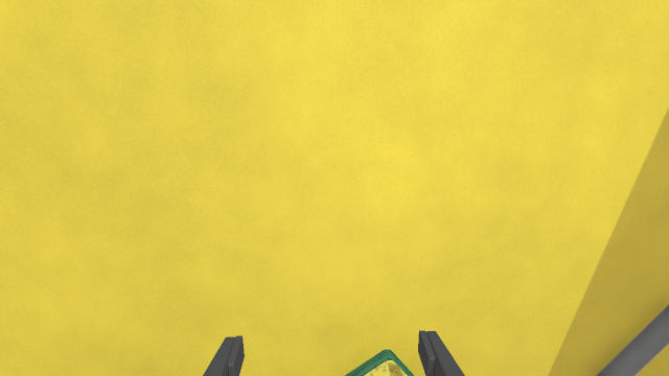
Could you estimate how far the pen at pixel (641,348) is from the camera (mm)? 180 mm
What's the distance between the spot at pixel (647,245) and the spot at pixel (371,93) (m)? 0.137 m
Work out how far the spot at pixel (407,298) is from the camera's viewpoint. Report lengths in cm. 17.6 cm
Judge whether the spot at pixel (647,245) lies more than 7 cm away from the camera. Yes
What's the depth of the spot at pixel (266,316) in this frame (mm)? 176 mm
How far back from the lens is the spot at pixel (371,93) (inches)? 5.8 in
